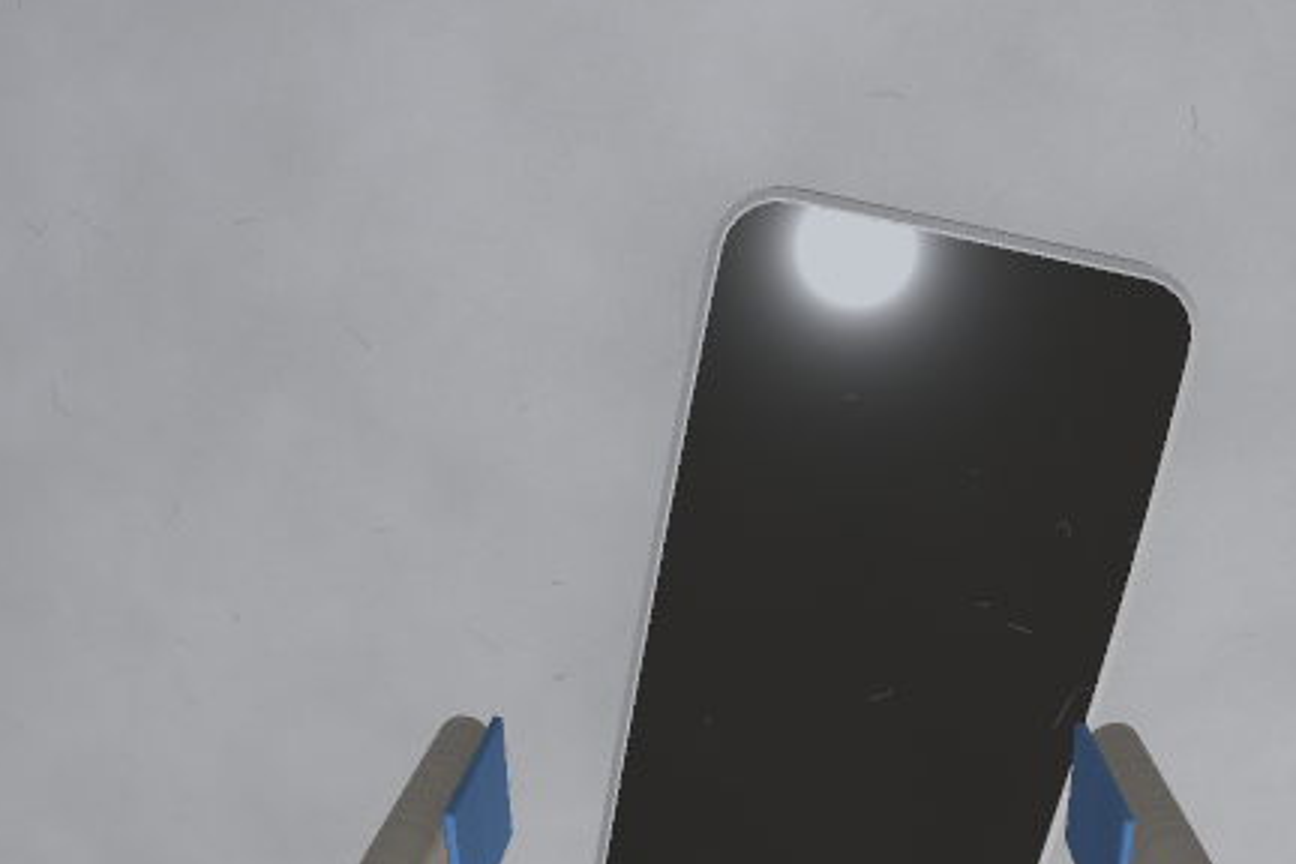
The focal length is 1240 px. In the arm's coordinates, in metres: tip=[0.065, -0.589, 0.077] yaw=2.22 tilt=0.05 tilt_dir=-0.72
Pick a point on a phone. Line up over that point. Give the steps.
Phone: at (877, 598)
Where the gripper would land: (804, 641)
Offset right in the image ≈ 0.012 m
Offset up in the image ≈ 0.007 m
Image right, in the arm's axes = (cos(yaw), sin(yaw)) = (cos(2.22), sin(2.22)) = (-0.605, 0.797)
Image up, in the arm's axes = (-sin(yaw), cos(yaw)) = (-0.797, -0.605)
Move = offset right · image right + offset up · image up = 0.012 · (-0.605, 0.797) + 0.007 · (-0.797, -0.605) = (-0.013, 0.005) m
New position = tip + move = (0.065, -0.589) + (-0.013, 0.005) = (0.052, -0.584) m
Distance to move = √((-0.013)² + 0.005²) = 0.014 m
Lined up before the move (within 0.02 m)? 0.014 < 0.02, so yes
